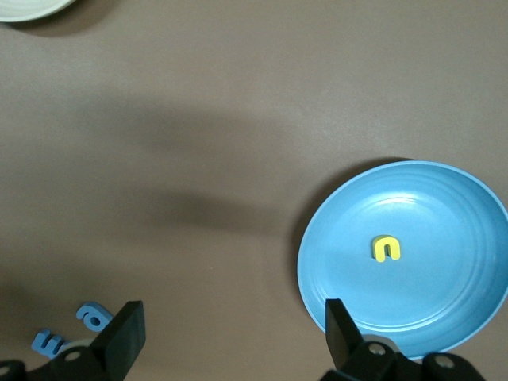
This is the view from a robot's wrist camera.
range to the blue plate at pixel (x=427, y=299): 0.306 m
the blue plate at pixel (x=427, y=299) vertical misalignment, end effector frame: 0.065 m down
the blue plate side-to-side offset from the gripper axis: 0.185 m to the right
